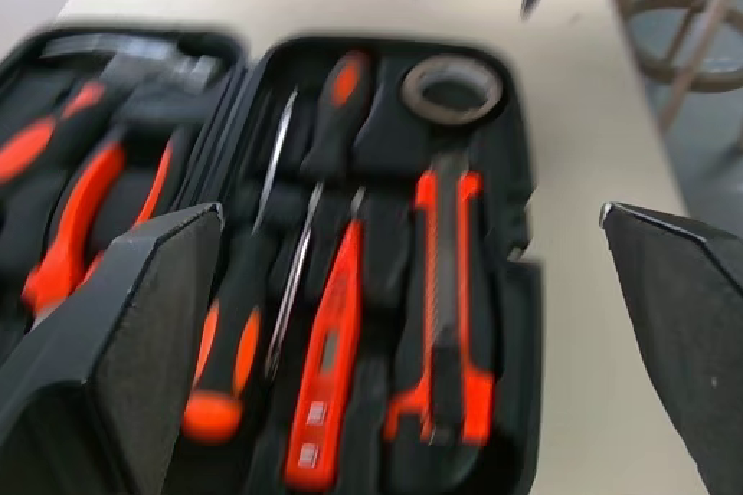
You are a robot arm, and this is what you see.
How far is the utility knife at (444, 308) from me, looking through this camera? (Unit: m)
0.216
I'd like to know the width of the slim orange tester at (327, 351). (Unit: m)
0.017
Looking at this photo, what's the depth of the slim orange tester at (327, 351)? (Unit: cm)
20.7
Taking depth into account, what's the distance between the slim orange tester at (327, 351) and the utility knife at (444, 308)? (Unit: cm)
4.7
